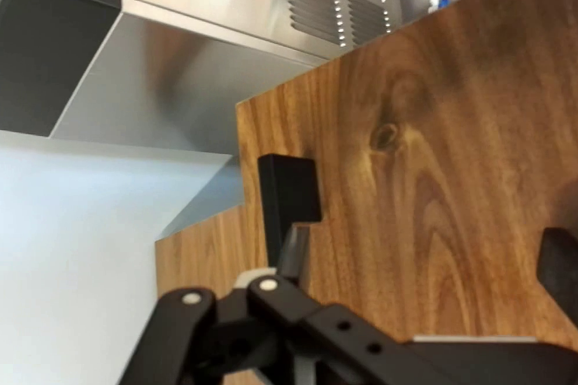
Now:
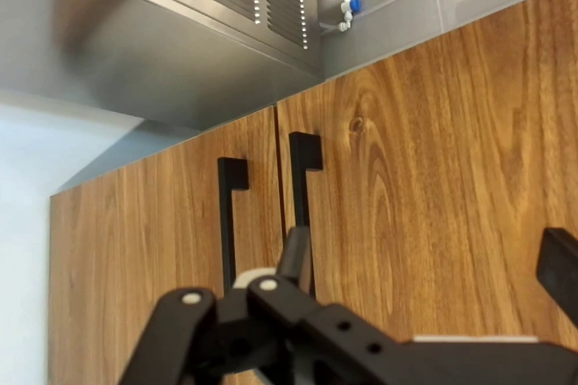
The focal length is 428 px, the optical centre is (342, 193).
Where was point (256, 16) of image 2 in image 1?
[341, 39]
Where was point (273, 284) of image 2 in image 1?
on the gripper
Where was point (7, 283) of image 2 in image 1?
[123, 327]
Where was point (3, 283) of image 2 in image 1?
[120, 327]
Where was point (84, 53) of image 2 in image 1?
[175, 101]
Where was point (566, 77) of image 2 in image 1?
out of view
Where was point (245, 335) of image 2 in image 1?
on the gripper
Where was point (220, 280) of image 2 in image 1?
hidden
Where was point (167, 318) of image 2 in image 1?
on the gripper
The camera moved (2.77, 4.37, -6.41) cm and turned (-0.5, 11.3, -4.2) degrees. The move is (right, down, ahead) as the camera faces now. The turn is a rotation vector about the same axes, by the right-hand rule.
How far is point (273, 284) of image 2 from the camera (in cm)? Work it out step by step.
Same point in image 1: it moves with the camera, so can't triangulate
Estimated depth: about 11.5 cm
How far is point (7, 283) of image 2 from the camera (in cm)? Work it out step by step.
Same point in image 1: (123, 327)
Lens distortion: small
Corrected for the turn = (123, 327) rotated by (0.5, -11.3, 4.2) degrees = (-7, 319)
Disparity in y = 319 - 283 = 36 px
Pixels from centre = 319 - 193 = 126 px
Depth = (focal length * move down - pixels from centre * move ahead) / disparity = (428 * 4.37 - 126 * (-6.41)) / 36 = (1870.36 - (-807.66)) / 36 = 2678.02 / 36 = 74.4 cm
